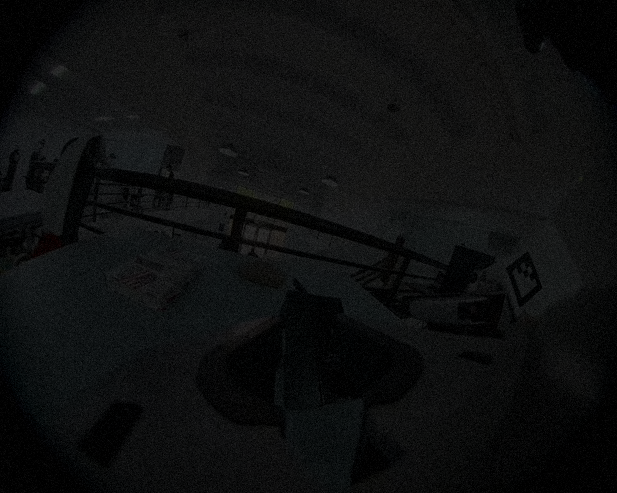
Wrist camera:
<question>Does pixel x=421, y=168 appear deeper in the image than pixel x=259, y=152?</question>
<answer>No</answer>
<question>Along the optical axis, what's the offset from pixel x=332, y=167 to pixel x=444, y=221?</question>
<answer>About -1.77 m</answer>
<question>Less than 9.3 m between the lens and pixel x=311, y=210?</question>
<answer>Yes</answer>
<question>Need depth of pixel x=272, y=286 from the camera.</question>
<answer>About 0.45 m</answer>
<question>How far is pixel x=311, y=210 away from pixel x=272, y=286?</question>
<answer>About 6.81 m</answer>
